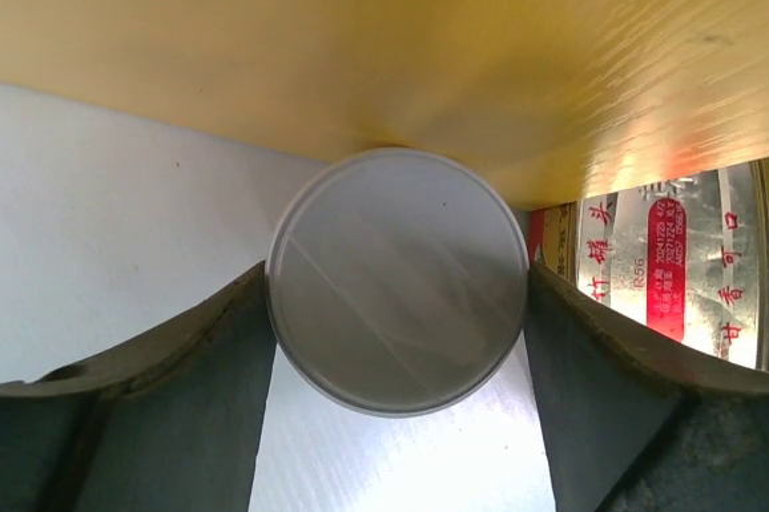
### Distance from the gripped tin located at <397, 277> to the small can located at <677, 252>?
10.1 cm.

